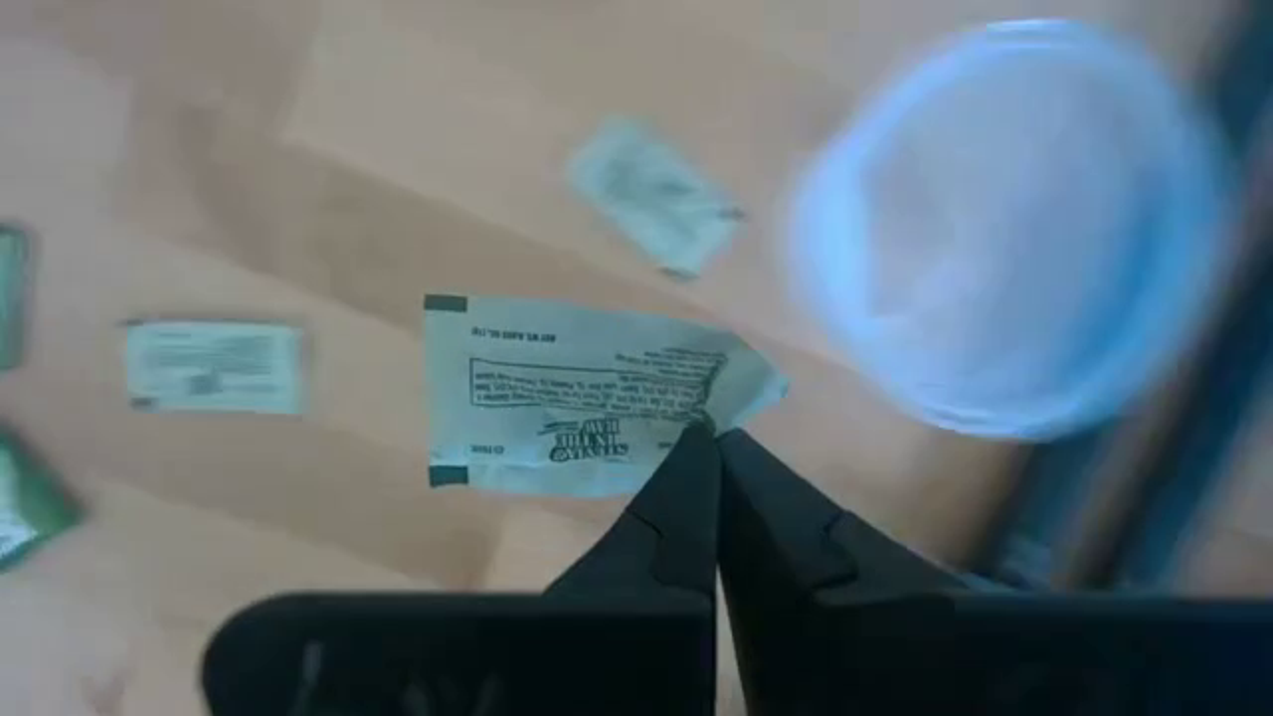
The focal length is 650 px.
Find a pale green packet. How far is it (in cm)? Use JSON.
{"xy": [209, 366], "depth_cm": 23.7}
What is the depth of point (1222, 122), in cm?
24.8
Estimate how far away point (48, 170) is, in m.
0.223
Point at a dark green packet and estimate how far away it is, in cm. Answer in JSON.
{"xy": [36, 508], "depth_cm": 24.0}
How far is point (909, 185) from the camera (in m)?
0.248
